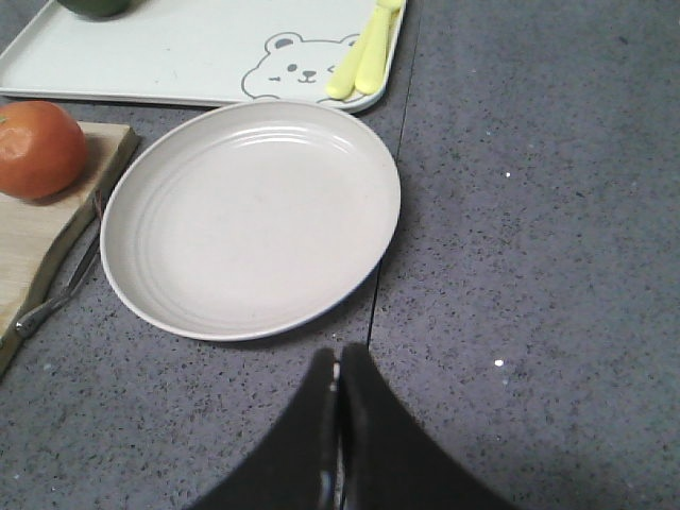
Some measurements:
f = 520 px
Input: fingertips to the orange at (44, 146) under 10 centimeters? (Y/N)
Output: N
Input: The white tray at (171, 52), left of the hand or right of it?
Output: Left
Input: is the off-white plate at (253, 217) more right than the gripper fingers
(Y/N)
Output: N
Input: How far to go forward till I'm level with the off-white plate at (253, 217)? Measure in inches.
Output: 9.6 inches
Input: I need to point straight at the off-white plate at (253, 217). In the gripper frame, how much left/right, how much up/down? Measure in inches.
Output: Left: 2.3 inches; down: 1.5 inches
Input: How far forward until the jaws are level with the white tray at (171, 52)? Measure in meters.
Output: 0.417 meters
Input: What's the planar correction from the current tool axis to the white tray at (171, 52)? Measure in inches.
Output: Left: 6.0 inches; up: 2.6 inches
